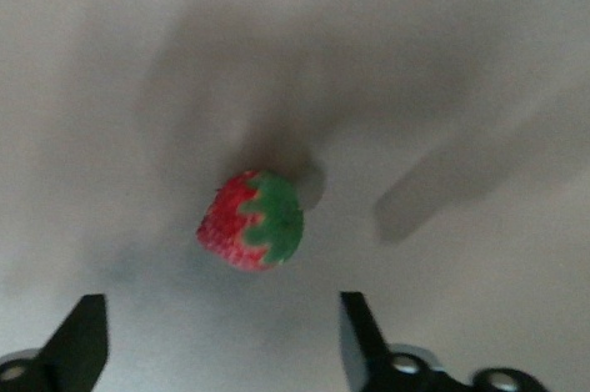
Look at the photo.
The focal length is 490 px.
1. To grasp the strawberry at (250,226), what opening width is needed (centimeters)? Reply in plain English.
The strawberry at (250,226) is approximately 2.8 centimeters in width.
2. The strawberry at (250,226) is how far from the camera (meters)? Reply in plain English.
The strawberry at (250,226) has a depth from the camera of 0.139 meters.
